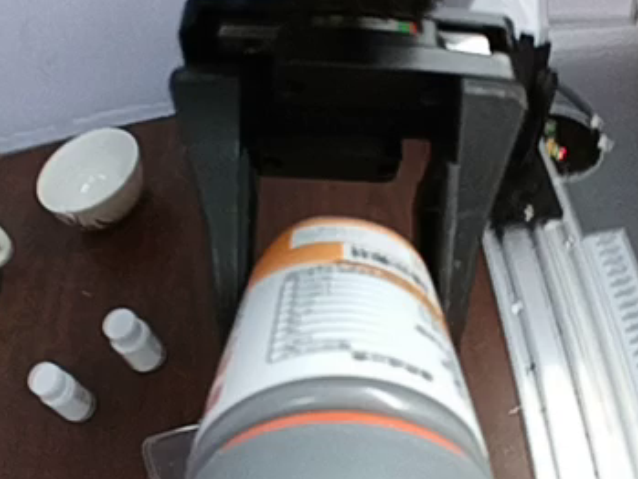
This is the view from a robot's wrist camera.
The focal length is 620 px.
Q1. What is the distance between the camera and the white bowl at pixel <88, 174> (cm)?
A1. Maybe 63.2 cm.

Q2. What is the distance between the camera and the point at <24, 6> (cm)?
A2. Maybe 66.7 cm.

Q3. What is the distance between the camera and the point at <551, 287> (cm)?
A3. Maybe 49.6 cm.

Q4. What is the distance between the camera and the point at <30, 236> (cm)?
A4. Maybe 65.2 cm.

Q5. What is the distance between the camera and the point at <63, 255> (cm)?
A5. Maybe 62.5 cm.

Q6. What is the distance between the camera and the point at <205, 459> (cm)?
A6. Maybe 8.5 cm.

